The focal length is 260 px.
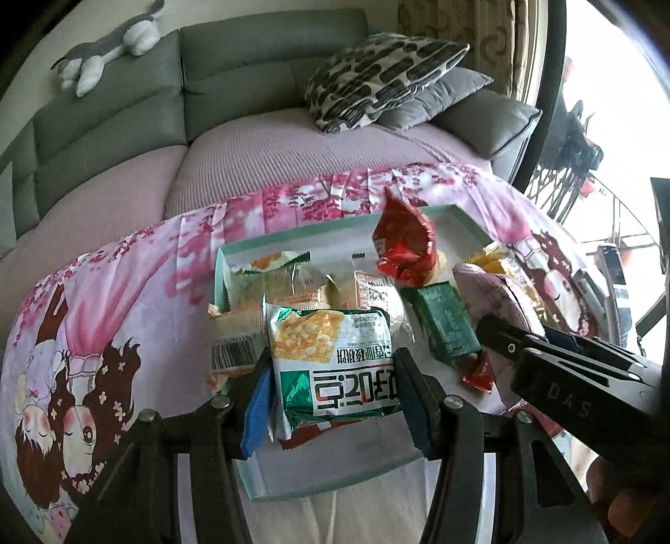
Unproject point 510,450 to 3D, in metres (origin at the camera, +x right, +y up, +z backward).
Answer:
(0.053, -0.049, -0.052)

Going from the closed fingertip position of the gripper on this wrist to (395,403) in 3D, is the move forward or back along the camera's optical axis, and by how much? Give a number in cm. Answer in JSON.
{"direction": "back", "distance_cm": 2.7}

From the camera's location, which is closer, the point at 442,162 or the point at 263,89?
the point at 442,162

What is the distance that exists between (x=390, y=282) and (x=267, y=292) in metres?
0.09

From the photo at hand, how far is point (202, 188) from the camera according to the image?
395 millimetres

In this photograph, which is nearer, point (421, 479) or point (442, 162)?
point (421, 479)

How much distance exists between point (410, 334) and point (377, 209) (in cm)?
18.8

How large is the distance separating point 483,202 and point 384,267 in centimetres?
29.6

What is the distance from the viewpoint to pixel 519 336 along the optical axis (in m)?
0.11

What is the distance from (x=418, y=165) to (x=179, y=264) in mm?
434

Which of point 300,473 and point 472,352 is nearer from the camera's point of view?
point 300,473

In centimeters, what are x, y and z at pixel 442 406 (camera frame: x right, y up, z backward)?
(3.5, -3.8, -7.1)

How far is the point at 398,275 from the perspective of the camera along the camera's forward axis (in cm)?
20.2

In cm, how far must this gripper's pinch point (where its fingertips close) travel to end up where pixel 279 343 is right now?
3.5

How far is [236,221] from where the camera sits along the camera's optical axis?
1.016 feet

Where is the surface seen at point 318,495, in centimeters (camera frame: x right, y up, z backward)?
(-1.1, -14.4, -13.6)

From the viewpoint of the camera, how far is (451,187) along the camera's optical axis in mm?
380

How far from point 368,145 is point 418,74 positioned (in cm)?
22.2

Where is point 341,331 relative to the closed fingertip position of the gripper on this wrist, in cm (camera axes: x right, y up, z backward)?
(0.4, 1.5, 1.5)

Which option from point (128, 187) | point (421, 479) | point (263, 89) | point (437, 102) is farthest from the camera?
point (263, 89)

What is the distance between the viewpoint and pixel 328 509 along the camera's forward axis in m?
0.13

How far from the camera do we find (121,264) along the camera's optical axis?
0.27 metres

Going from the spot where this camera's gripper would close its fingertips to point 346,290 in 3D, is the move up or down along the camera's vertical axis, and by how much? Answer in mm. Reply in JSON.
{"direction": "up", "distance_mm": 33}

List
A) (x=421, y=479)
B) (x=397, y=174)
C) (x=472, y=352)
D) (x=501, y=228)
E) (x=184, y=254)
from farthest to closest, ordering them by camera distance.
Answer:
(x=397, y=174), (x=501, y=228), (x=184, y=254), (x=472, y=352), (x=421, y=479)

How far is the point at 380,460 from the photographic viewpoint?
0.15 meters

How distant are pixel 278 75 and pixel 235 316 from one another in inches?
36.25

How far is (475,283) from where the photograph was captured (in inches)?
5.89
